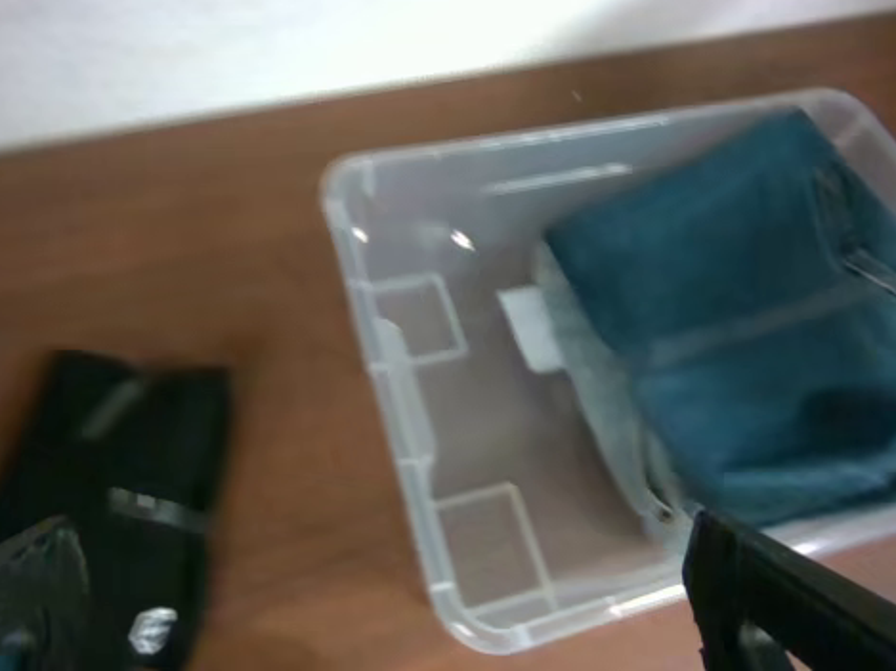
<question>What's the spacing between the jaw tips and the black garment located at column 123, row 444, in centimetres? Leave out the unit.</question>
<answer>31.5</answer>
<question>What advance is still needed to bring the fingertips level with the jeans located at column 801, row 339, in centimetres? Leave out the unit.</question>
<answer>26.1</answer>
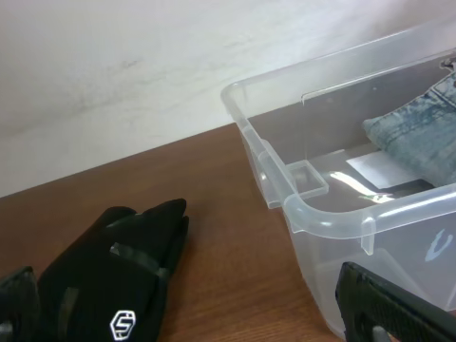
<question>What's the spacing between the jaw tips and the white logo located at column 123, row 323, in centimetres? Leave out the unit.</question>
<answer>18.2</answer>
